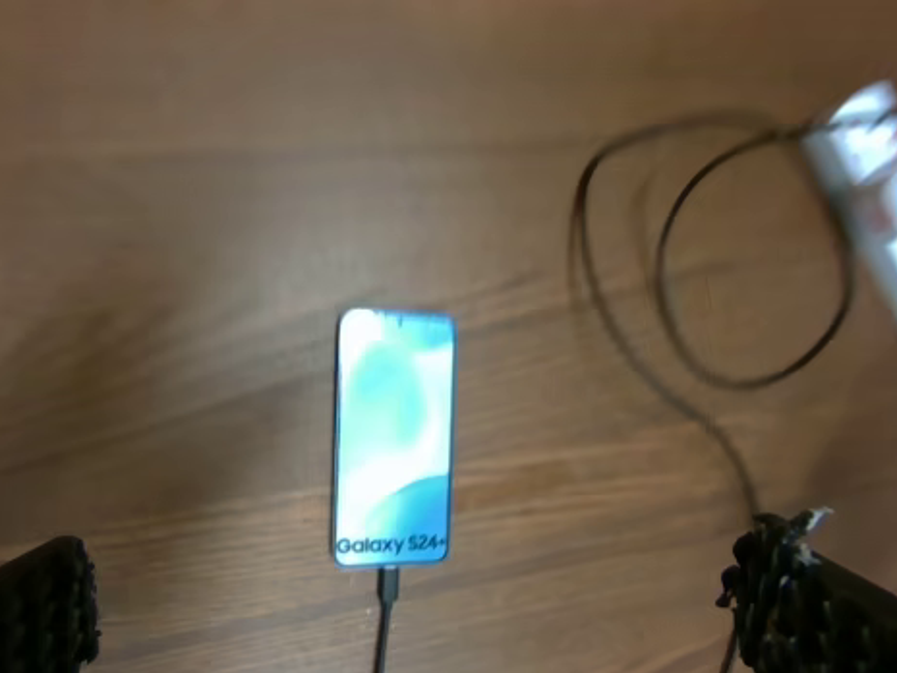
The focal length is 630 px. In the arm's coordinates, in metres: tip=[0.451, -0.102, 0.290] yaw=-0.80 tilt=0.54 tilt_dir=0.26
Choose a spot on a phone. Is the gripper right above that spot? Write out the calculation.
Phone: at (393, 345)
Going straight down, the gripper lands at: (258, 408)
Gap right in the picture ≈ 0.082 m
Gap up in the picture ≈ 0.040 m
Picture right, in the arm's axes = (cos(yaw), sin(yaw)) = (cos(-0.80), sin(-0.80)) = (0.697, -0.717)
Picture up, in the arm's axes = (-sin(yaw), cos(yaw)) = (0.717, 0.697)
Move = gap right · picture right + gap up · picture up = 0.082 · (0.697, -0.717) + 0.040 · (0.717, 0.697) = (0.086, -0.031) m
Goal = tip + move = (0.451, -0.102) + (0.086, -0.031) = (0.537, -0.133) m
Distance to move = √(0.086² + (-0.031)²) = 0.091 m
Lined up (within 0.02 m)? 0.091 ≥ 0.02, so no
